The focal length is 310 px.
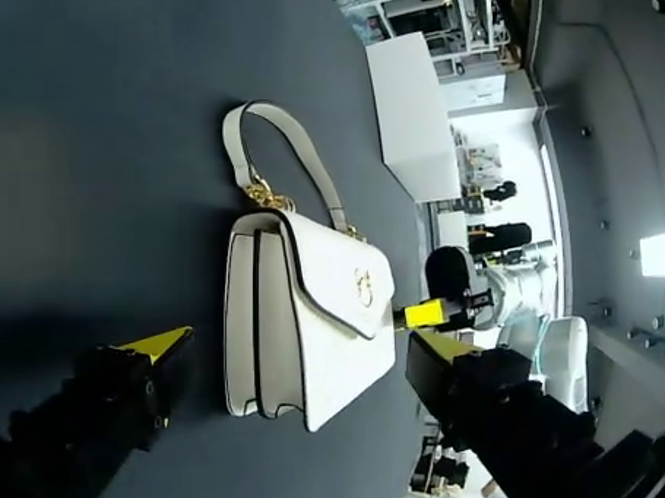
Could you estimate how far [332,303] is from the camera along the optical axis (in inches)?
7.93

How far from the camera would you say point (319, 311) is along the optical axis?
0.633 feet

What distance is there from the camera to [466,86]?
4.230 metres

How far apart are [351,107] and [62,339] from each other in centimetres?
49.1

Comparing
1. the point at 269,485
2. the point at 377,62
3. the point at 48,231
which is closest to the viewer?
the point at 48,231

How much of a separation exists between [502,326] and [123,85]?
0.564 metres

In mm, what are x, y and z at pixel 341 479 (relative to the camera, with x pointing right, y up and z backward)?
(21, -314, -335)

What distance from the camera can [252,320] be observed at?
0.187 m

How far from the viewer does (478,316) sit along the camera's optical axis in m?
0.363

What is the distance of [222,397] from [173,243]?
0.353 feet

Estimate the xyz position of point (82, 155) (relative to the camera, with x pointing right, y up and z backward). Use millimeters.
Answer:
(-117, 43, -106)

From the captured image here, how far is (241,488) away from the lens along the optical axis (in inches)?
7.07

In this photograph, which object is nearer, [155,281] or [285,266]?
[155,281]

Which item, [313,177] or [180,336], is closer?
[180,336]

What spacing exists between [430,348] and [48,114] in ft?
0.619

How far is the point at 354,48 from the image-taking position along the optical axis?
552 millimetres

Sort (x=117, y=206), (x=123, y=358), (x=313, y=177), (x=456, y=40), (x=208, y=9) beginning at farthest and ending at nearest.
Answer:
(x=456, y=40) > (x=313, y=177) > (x=208, y=9) > (x=117, y=206) > (x=123, y=358)

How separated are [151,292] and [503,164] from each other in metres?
5.871

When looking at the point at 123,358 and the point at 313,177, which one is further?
the point at 313,177

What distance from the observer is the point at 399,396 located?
1.997 feet

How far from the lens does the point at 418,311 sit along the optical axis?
0.321 metres

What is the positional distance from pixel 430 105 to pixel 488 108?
17.141 feet

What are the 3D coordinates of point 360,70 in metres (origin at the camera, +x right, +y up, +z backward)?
(0.065, 0.362, -0.557)
